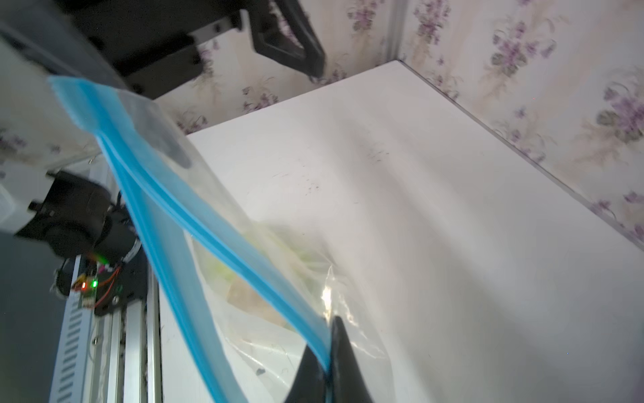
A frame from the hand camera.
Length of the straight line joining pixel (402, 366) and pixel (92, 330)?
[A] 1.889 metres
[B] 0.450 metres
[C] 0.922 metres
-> [B]
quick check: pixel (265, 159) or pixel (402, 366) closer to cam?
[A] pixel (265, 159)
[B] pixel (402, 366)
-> [B]
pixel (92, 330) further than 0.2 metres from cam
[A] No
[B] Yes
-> [B]
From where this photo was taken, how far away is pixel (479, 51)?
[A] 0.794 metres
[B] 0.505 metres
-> [B]
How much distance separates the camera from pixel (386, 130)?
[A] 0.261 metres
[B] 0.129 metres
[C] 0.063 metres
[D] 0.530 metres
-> [D]
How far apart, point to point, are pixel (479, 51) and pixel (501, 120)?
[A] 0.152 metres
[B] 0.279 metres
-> [A]
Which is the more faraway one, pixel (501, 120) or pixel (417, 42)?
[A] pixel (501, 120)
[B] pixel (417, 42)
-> [B]
